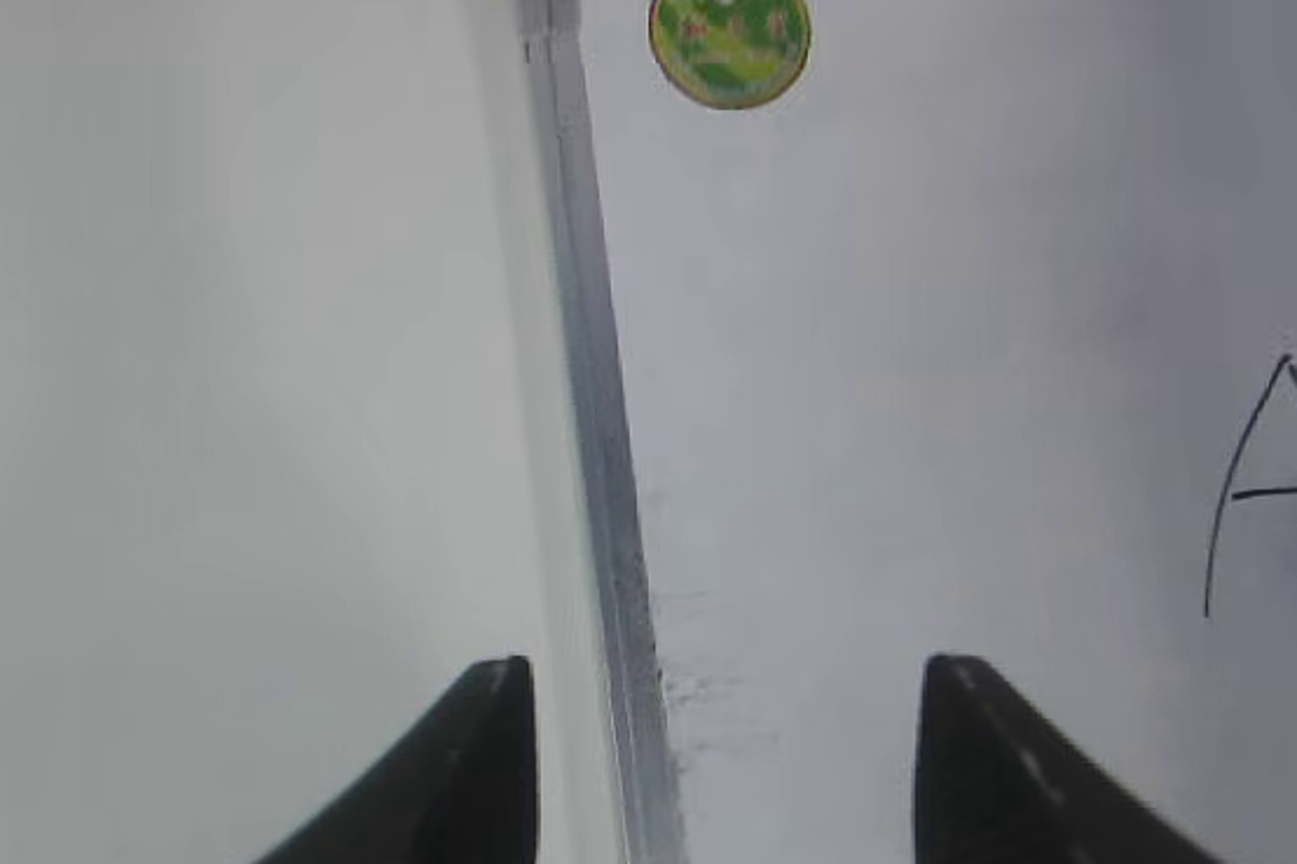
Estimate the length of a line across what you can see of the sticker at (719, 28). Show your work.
Physical size ≈ 5.4 cm
Edge pixels: (649, 28), (811, 28)
Size in pixels = 811 − 649 = 162 px
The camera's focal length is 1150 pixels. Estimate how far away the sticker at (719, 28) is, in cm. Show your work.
Distance = focal length × physical size ÷ size in pixels = 1150 × 5.4 ÷ 162 = 38.3 cm
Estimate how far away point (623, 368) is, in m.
0.372
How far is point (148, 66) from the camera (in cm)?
36.3
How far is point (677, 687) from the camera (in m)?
0.366
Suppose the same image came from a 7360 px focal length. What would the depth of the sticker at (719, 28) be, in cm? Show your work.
Distance = focal length × physical size ÷ size in pixels = 7360 × 5.4 ÷ 162 = 245.3 cm
